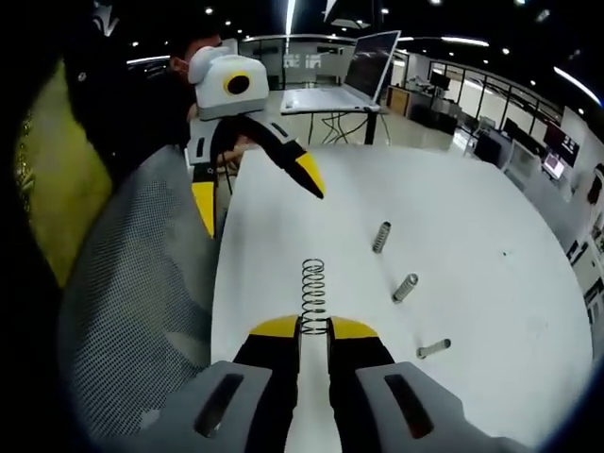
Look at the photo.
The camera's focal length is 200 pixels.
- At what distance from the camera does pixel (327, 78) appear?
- Maybe 4530 millimetres.
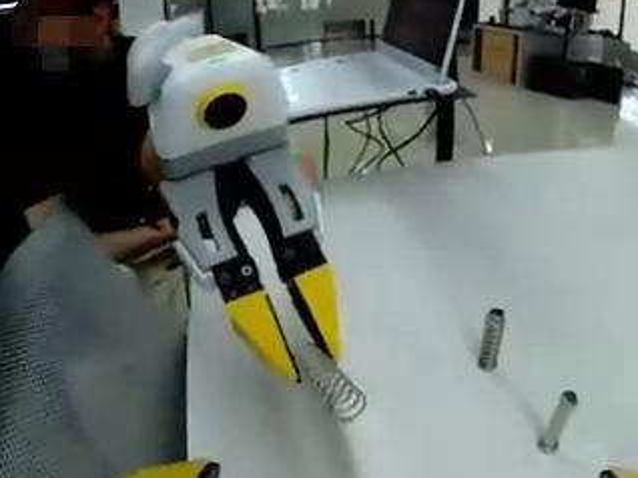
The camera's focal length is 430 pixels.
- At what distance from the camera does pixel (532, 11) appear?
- Maybe 4358 millimetres.
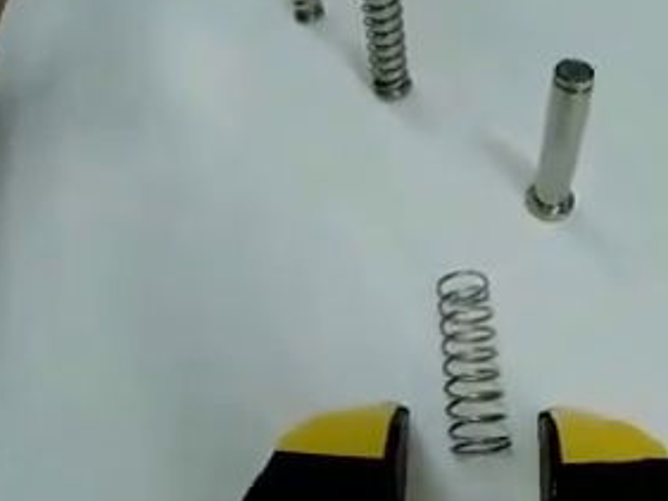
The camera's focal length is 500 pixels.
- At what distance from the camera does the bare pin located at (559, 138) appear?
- Maybe 133 millimetres.
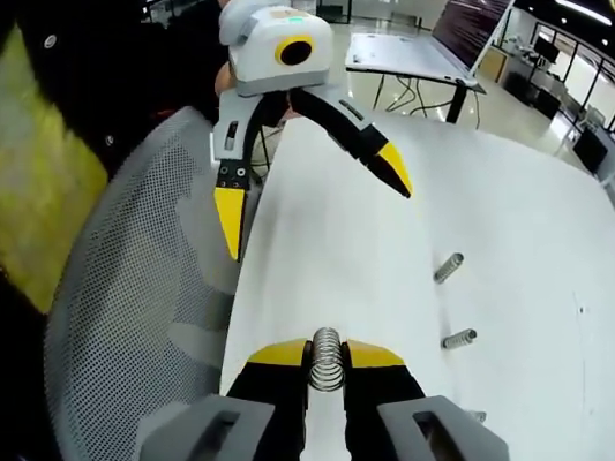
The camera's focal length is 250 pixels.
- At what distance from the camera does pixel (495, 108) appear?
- Maybe 2282 millimetres.
